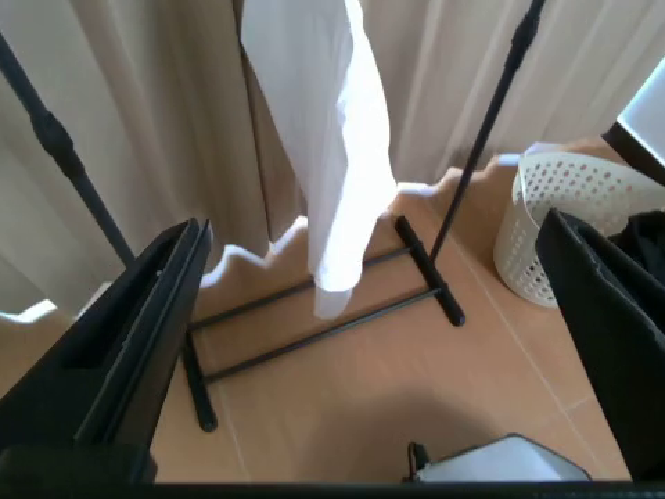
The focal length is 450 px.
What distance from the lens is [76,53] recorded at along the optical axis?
0.749m

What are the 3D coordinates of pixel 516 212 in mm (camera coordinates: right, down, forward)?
(482, -97, 1191)

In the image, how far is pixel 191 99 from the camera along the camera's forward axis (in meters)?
0.901

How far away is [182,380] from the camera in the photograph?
1.212 metres

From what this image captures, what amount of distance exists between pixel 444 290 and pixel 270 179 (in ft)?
1.973

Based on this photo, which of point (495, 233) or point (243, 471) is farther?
point (495, 233)

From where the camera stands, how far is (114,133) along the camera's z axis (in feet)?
2.948

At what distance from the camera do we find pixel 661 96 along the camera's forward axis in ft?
5.037

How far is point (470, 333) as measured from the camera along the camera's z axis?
1.318m

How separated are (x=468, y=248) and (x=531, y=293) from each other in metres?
0.248

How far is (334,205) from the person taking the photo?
473 millimetres

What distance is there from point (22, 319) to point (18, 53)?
84.9 centimetres

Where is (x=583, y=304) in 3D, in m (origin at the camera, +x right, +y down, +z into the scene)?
(0.095, 0.021, 0.171)

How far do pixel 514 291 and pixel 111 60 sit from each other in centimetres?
121.1

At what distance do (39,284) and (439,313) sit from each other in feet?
3.536

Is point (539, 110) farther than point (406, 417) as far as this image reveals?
Yes

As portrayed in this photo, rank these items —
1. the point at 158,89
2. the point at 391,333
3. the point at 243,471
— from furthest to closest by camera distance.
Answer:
the point at 391,333, the point at 243,471, the point at 158,89

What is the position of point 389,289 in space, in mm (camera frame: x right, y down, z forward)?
(173, 119, 1380)

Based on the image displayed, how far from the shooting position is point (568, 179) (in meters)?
1.343

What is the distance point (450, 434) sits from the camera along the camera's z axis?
3.833 feet

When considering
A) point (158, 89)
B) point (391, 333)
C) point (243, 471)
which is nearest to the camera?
point (158, 89)

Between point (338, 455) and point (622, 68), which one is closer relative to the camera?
point (338, 455)

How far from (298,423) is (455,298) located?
22.36 inches
